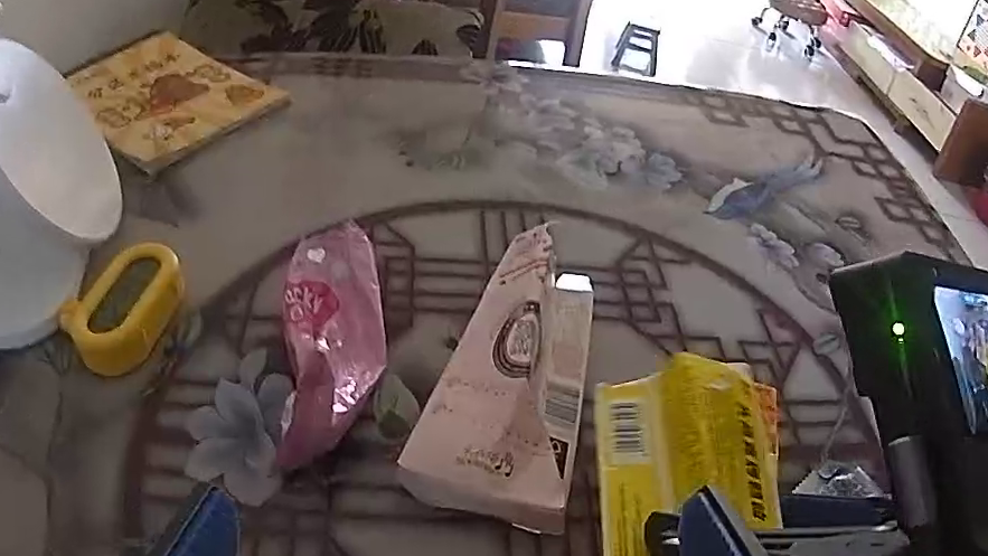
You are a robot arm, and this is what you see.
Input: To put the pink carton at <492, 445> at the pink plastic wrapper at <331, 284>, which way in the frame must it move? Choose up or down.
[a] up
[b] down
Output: a
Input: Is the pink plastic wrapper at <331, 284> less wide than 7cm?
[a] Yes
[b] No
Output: a
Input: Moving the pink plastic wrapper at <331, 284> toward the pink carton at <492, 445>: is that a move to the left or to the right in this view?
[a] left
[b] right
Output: b
